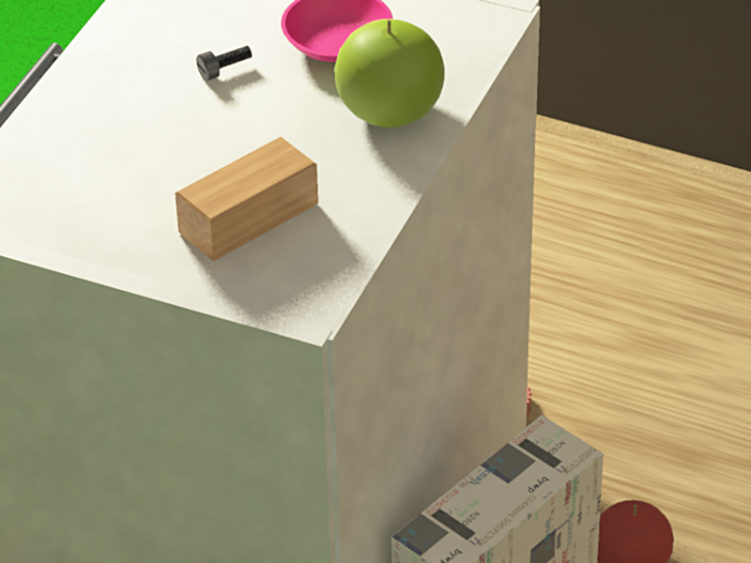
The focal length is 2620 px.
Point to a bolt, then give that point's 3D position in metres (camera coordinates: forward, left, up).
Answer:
(216, 63), at (1.772, 0.107, 0.147)

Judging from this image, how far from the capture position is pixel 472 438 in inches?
77.64

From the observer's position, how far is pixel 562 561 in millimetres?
1887

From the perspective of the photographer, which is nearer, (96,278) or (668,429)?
(96,278)

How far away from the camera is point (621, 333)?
7.367 ft

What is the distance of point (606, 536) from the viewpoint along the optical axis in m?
2.01

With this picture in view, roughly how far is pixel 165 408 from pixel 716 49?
32.53 inches

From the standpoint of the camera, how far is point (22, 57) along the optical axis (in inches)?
142.41

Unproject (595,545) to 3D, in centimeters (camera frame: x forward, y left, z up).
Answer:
(191.6, -16.1, -19.3)

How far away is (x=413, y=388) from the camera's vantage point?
178.7cm

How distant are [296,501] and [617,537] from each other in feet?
1.29

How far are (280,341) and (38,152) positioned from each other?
24.1 cm

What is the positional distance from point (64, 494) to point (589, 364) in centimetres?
58.5

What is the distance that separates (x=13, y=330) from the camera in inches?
66.86

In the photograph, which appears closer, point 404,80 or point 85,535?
point 404,80

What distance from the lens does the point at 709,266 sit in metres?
2.31

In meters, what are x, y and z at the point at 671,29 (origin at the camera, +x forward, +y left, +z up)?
(2.334, -0.264, 0.224)

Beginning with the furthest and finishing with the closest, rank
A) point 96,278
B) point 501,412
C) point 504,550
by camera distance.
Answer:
point 501,412, point 504,550, point 96,278
